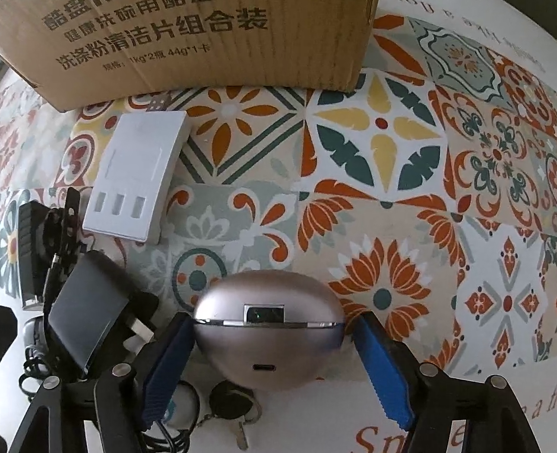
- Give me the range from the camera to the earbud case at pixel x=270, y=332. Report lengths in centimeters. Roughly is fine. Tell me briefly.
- The earbud case at pixel x=270, y=332 appears at a camera distance of 9 cm.
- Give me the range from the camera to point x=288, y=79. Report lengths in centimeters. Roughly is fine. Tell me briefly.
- Point x=288, y=79 appears at a camera distance of 13 cm.
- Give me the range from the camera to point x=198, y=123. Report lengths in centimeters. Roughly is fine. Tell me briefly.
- Point x=198, y=123 appears at a camera distance of 15 cm.
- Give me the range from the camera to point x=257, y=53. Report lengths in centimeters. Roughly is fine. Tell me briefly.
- Point x=257, y=53 appears at a camera distance of 12 cm.
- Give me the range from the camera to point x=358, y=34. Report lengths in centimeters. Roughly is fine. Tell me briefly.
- Point x=358, y=34 appears at a camera distance of 10 cm.
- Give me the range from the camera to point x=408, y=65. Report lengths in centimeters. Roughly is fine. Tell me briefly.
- Point x=408, y=65 appears at a camera distance of 15 cm.
